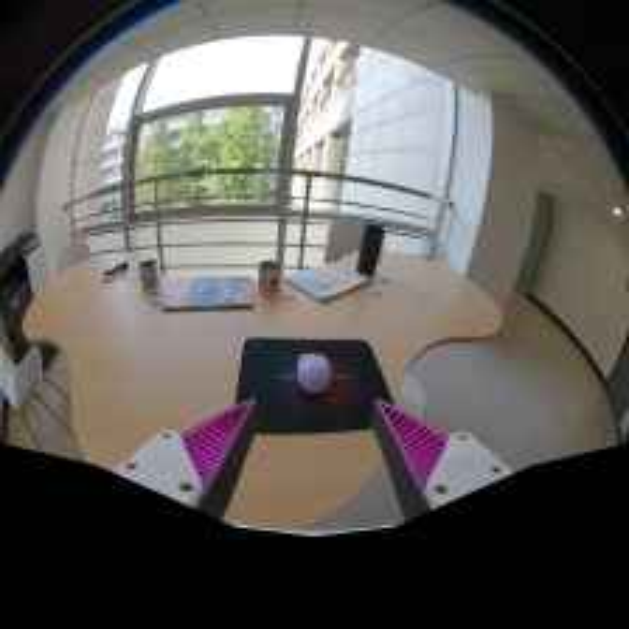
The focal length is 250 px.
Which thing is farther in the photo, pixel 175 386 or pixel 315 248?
pixel 315 248

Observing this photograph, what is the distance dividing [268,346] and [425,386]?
1376 millimetres

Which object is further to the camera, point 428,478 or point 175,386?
point 175,386

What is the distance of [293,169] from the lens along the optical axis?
169.8 cm

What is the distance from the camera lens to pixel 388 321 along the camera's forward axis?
70.2 cm

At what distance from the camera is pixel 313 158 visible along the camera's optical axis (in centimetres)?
193.9

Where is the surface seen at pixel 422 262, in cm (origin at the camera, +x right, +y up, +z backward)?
(61.1, 29.1, -128.3)

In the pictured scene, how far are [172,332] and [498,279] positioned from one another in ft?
8.51

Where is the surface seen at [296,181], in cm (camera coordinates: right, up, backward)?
(-15.3, 108.8, -180.8)

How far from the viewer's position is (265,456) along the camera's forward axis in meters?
0.33

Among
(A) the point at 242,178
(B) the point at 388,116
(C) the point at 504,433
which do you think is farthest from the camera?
(B) the point at 388,116

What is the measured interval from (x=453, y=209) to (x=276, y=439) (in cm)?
239.0

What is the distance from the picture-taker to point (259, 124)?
59.40 inches

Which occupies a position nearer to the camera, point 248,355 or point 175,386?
point 175,386

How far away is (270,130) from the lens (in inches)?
61.29

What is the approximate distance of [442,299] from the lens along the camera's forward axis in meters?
0.89

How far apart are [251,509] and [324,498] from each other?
0.11 m

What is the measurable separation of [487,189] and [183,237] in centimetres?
264.4

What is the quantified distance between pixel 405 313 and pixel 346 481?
573mm

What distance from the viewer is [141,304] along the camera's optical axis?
2.061 ft

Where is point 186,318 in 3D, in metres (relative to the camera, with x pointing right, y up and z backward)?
(-0.346, -0.013, -0.601)

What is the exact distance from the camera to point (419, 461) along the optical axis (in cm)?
8.1

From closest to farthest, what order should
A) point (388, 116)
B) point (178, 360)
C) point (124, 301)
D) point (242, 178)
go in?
point (178, 360), point (124, 301), point (242, 178), point (388, 116)
